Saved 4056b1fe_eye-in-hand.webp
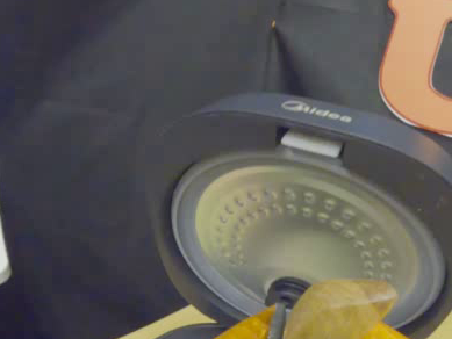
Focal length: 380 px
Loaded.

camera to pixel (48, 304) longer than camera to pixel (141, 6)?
yep

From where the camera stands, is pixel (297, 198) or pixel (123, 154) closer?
Pixel (297, 198) is closest.

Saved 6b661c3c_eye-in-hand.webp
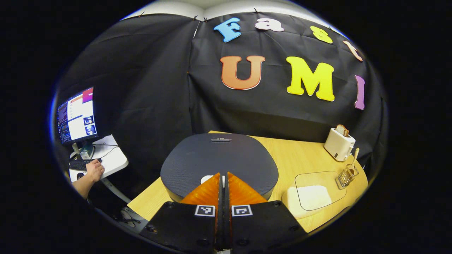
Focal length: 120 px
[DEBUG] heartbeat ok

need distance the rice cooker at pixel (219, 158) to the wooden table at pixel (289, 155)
Estimated: 47.8 cm.

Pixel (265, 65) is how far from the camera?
57.6 cm or so.

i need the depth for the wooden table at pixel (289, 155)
That's 50.9 cm.

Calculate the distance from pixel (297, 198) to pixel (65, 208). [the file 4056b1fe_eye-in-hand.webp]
~84.0 cm

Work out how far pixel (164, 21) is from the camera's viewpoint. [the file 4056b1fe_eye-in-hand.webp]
I'd estimate 77.8 cm.

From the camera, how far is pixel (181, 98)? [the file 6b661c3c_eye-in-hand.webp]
Close to 79.2 cm.

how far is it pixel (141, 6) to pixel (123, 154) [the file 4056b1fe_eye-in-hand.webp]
Looks like 37.8 cm.

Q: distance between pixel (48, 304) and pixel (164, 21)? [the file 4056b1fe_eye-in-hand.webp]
Around 84.7 cm, point to point.

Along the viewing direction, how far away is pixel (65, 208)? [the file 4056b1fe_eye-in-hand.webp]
Estimated at 87.7 cm.

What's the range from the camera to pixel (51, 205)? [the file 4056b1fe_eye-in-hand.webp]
Pixel (51, 205) sits about 86.7 cm away.

